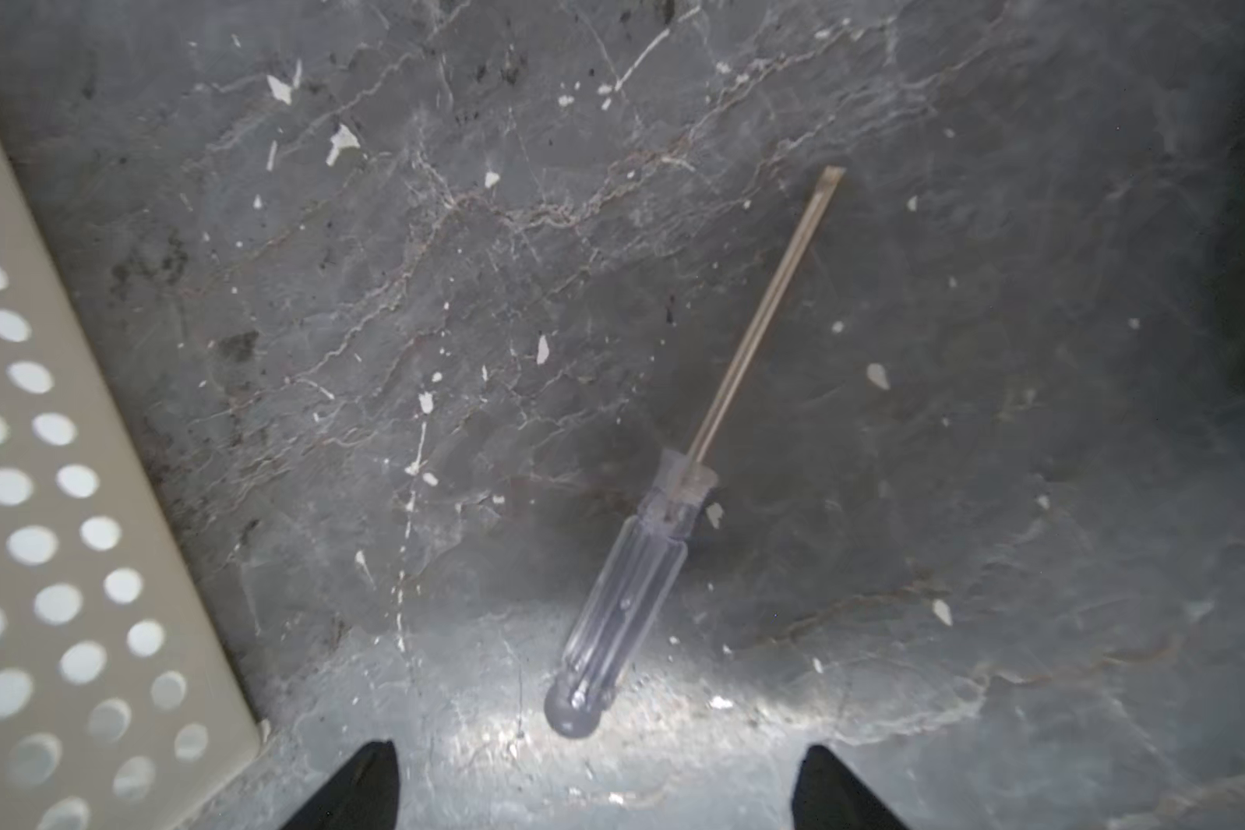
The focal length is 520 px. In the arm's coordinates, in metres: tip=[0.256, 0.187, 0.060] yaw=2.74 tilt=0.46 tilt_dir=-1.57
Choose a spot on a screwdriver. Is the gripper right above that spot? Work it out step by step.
Screwdriver: at (626, 598)
Where the gripper would land: (651, 656)
Offset right in the picture ≈ -0.007 m
Offset up in the picture ≈ 0.014 m
Picture right, in the arm's axes = (cos(yaw), sin(yaw)) = (cos(2.74), sin(2.74)) = (-0.920, 0.391)
Picture up, in the arm's axes = (-sin(yaw), cos(yaw)) = (-0.391, -0.920)
Move = offset right × picture right + offset up × picture up = -0.007 × (-0.920, 0.391) + 0.014 × (-0.391, -0.920) = (0.001, -0.016) m
Target = tip + move = (0.256, 0.187) + (0.001, -0.016) = (0.257, 0.171) m
Length of the move = √(0.001² + (-0.016)²) = 0.016 m
Lined up (within 0.02 m)? 0.016 < 0.02, so yes
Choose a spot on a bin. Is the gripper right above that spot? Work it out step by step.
Bin: at (2, 485)
Where the gripper would land: (651, 656)
Offset right in the picture ≈ -0.154 m
Offset up in the picture ≈ 0.044 m
Picture right, in the arm's axes = (cos(yaw), sin(yaw)) = (cos(2.74), sin(2.74)) = (-0.920, 0.391)
Picture up, in the arm's axes = (-sin(yaw), cos(yaw)) = (-0.391, -0.920)
Move = offset right × picture right + offset up × picture up = -0.154 × (-0.920, 0.391) + 0.044 × (-0.391, -0.920) = (0.124, -0.101) m
Target = tip + move = (0.256, 0.187) + (0.124, -0.101) = (0.380, 0.086) m
Length of the move = √(0.124² + (-0.101)²) = 0.160 m
Lined up (within 0.02 m)? 0.160 ≥ 0.02, so no
